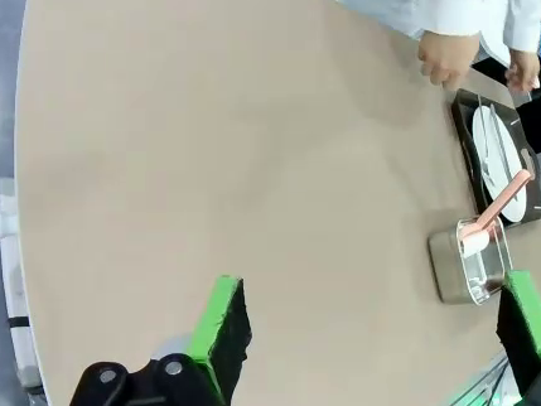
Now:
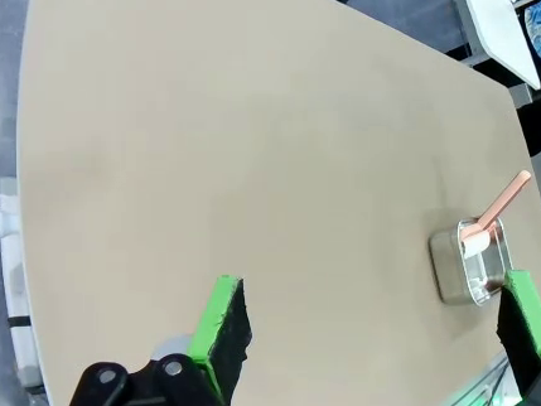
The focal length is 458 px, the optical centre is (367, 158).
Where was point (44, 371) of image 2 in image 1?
[43, 372]
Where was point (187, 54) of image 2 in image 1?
[185, 55]
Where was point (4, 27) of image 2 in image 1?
[3, 27]
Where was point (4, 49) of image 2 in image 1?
[3, 50]
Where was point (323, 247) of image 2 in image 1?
[322, 247]
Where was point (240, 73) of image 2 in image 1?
[238, 73]
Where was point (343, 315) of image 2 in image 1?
[342, 315]
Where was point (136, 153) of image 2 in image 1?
[135, 153]
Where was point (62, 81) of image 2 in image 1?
[60, 82]
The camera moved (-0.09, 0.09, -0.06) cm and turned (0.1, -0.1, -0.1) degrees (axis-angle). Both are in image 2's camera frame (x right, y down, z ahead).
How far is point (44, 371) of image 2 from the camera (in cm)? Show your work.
Same point in image 1: (43, 372)
Lens distortion: too large to triangulate
Depth by eye ≈ 22.8 cm
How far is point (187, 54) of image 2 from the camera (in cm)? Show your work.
Same point in image 1: (185, 55)
Lens distortion: too large to triangulate
Depth by eye ≈ 40.9 cm
